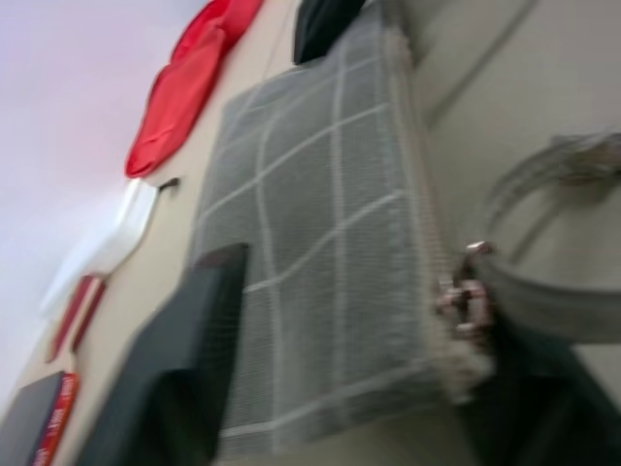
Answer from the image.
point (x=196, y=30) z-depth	62 centimeters
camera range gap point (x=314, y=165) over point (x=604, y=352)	6 centimeters
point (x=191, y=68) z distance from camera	54 centimeters
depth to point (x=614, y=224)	9 centimeters
